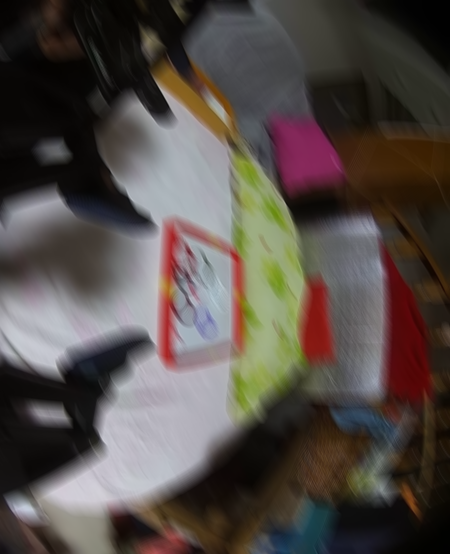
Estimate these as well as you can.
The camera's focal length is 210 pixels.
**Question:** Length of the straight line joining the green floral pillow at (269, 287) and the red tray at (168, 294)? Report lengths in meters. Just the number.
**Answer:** 0.337

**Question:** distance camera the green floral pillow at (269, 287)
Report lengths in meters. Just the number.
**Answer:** 0.596

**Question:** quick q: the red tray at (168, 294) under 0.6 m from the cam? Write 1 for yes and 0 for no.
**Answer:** 1

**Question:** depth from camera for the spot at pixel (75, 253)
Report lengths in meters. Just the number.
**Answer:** 0.255

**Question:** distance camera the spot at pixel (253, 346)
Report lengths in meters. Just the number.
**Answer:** 0.560

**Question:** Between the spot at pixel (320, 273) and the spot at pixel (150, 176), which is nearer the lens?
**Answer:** spot at pixel (150, 176)

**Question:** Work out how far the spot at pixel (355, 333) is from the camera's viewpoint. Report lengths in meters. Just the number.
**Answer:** 0.843

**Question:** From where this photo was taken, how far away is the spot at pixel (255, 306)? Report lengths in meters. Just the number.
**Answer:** 0.579

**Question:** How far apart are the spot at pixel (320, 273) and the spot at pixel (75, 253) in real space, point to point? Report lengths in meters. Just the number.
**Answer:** 1.116

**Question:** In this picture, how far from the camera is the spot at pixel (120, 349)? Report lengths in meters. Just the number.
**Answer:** 0.089

